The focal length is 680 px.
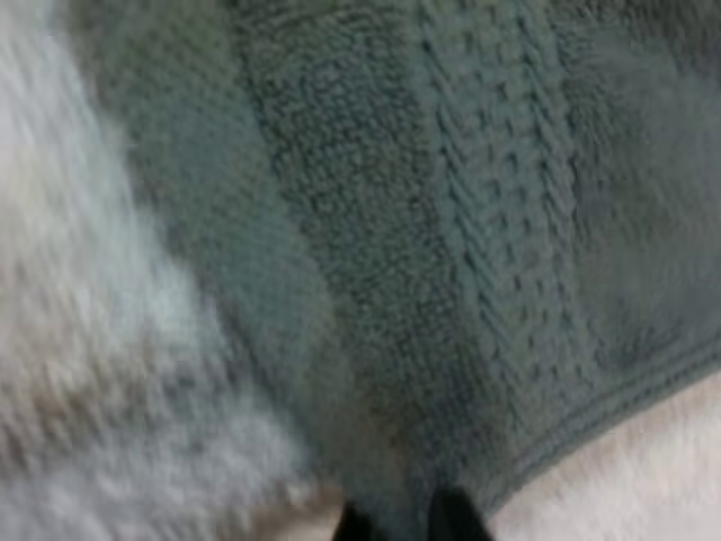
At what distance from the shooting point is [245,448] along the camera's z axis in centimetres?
9.7

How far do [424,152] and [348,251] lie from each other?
1.8 cm

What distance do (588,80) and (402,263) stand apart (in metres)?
0.042

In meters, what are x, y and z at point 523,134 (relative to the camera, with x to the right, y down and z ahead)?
(0.023, -0.023, 0.105)

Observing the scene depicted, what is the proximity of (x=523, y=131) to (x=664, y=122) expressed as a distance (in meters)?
0.031

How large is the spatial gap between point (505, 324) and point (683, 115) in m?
0.049

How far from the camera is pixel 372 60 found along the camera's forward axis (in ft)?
0.310

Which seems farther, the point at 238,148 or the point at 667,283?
the point at 667,283

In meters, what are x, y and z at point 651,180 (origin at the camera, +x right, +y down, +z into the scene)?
(0.049, -0.018, 0.121)

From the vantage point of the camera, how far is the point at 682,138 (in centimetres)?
12.2

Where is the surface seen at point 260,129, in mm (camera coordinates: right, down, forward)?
(-15, -20, 91)

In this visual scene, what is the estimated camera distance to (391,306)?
104 millimetres

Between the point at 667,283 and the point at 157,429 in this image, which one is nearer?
the point at 157,429

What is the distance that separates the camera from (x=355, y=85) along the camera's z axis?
0.094 meters

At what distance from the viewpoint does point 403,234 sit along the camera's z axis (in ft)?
0.332

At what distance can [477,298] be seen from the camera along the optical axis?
10.9 centimetres

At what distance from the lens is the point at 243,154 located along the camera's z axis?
9.0 centimetres

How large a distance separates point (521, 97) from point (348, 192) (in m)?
0.031

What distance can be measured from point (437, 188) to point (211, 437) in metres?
0.048

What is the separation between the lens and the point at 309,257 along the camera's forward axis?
9.6 cm
